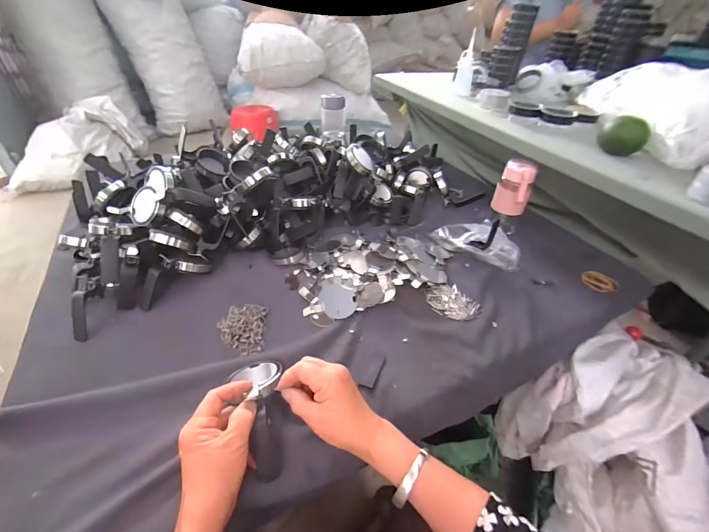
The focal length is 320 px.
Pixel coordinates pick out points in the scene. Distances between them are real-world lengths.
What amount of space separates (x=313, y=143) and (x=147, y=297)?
0.458 metres

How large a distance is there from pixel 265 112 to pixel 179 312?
2.009 metres

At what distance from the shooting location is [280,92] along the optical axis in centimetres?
232.5

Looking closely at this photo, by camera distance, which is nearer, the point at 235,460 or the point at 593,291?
the point at 235,460

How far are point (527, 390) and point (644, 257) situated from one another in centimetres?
34.1

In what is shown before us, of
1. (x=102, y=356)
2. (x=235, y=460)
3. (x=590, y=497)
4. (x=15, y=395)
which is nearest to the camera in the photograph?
(x=235, y=460)

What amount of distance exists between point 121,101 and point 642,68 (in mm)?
2570

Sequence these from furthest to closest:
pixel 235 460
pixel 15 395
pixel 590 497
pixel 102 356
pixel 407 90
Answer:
pixel 407 90
pixel 590 497
pixel 102 356
pixel 15 395
pixel 235 460

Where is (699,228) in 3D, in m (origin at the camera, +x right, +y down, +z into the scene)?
(0.473, -0.051, 0.447)

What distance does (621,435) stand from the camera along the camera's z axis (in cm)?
51.4

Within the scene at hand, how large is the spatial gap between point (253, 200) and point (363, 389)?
0.398 m

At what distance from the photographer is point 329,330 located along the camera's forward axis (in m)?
0.495

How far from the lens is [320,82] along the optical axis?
7.807ft

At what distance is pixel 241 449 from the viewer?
0.312 meters

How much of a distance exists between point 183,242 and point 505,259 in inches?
22.75

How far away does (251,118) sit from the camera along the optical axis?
2175 millimetres

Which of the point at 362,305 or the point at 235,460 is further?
the point at 362,305

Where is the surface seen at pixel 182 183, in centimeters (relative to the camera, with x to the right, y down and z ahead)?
(-32.4, -15.4, 60.9)

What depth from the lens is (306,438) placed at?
369 mm

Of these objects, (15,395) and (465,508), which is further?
(15,395)

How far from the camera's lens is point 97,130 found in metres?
1.757

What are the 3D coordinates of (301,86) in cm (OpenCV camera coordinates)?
(-38.1, -127.7, 231.8)

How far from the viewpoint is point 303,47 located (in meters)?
2.087
